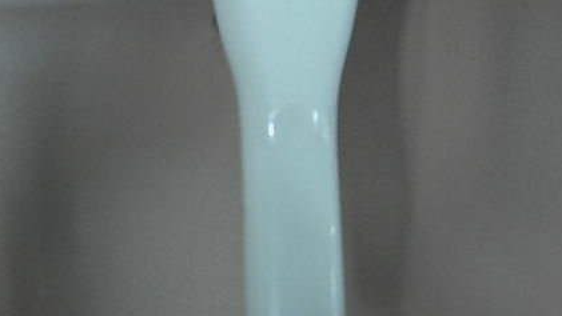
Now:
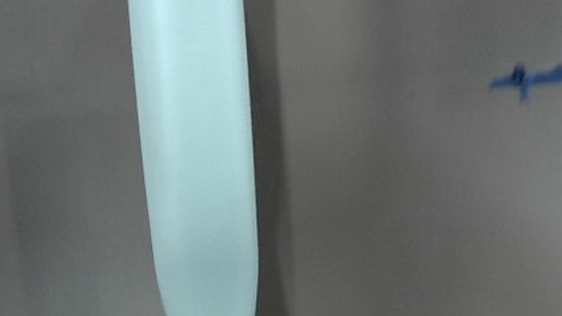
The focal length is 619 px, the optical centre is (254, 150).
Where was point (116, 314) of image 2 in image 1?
[147, 240]
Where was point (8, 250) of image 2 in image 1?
[30, 154]
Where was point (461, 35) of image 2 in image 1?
out of view
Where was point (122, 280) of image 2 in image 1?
[155, 202]
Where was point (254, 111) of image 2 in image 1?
hidden
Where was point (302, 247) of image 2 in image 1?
[371, 182]
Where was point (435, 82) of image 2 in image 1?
out of view
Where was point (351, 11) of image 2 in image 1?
out of view
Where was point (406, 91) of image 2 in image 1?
out of view
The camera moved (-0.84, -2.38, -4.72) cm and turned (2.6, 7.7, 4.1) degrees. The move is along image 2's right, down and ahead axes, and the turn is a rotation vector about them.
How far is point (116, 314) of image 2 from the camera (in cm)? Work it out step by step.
Match in image 1: (147, 240)
Lens distortion: small
Without the rotation = (147, 240) rotated by (-2.6, -7.7, -4.1) degrees = (66, 283)
Disparity in x = 66 - 116 = -50 px
Pixels from centre = 66 - 254 = -188 px
Depth = (focal length * move right - pixels from centre * move ahead) / disparity = (619 * (-0.84) - (-188) * (-4.72)) / (-50) = (-519.96 - 887.36) / (-50) = -1407.32 / (-50) = 28.1 cm
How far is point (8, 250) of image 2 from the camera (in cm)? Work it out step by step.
Match in image 1: (30, 154)
Lens distortion: small
Without the rotation = (30, 154) rotated by (-2.6, -7.7, -4.1) degrees = (-68, 203)
Disparity in x = -68 - 8 = -76 px
Pixels from centre = -68 - 254 = -322 px
Depth = (focal length * move right - pixels from centre * move ahead) / disparity = (619 * (-0.84) - (-322) * (-4.72)) / (-76) = (-519.96 - 1519.84) / (-76) = -2039.8 / (-76) = 26.8 cm
